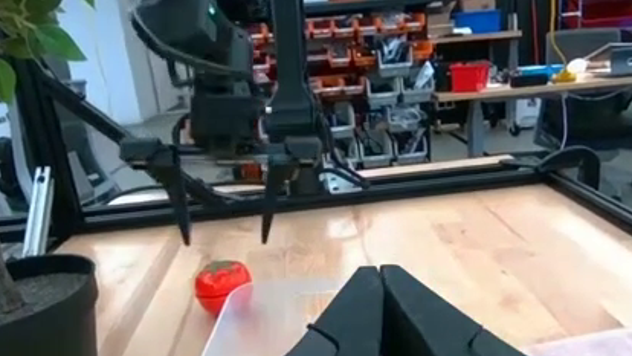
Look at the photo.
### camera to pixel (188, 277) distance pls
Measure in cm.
56.8

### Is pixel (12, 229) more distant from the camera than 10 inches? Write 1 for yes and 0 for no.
1

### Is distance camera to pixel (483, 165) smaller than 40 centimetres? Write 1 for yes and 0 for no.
0

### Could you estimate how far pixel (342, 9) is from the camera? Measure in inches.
89.5

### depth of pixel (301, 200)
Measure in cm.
75.6

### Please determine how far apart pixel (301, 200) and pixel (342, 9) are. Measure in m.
1.720

